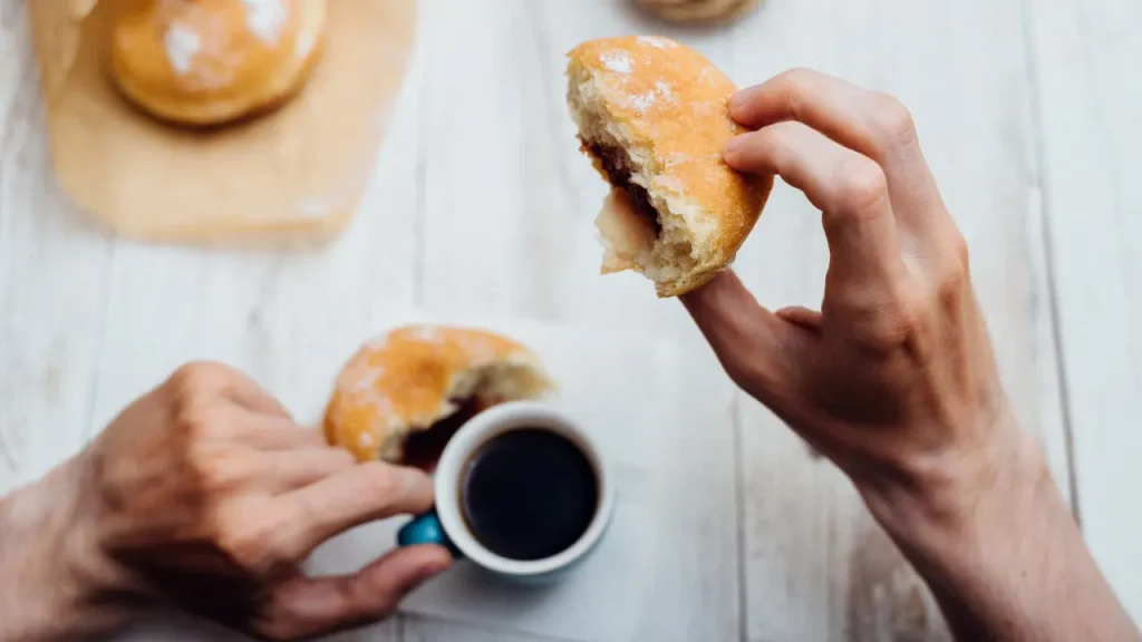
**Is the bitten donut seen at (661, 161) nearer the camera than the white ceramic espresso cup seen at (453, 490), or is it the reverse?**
Closer: the bitten donut

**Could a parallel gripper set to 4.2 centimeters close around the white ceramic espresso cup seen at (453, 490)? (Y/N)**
N

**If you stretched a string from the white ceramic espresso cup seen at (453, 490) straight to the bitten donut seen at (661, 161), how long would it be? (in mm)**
Looks like 159 millimeters.

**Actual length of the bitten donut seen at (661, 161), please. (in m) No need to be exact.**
About 0.09 meters.

